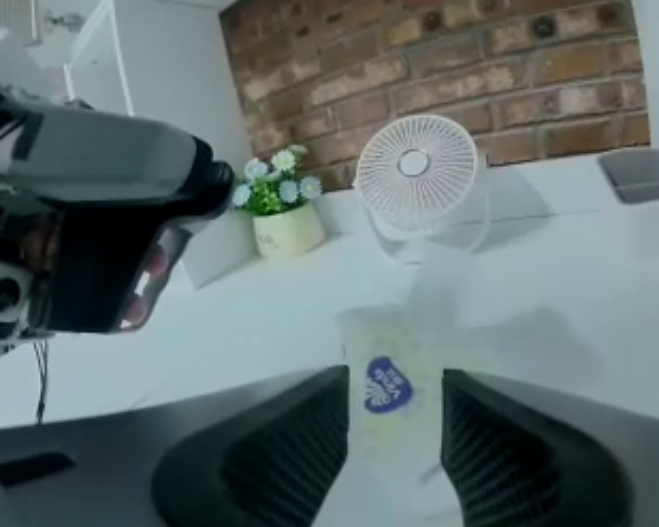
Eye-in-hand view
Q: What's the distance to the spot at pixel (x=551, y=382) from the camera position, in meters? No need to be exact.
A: About 0.18 m from the camera.
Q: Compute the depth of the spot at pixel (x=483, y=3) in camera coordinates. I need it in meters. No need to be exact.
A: 0.36 m, roughly.
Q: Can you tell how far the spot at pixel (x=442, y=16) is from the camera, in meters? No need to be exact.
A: Approximately 0.41 m.
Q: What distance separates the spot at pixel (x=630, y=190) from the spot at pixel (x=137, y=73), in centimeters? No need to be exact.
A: About 70 cm, straight-line.
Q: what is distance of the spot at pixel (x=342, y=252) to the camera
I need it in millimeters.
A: About 526 mm from the camera.
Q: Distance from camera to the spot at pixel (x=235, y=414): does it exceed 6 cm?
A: Yes
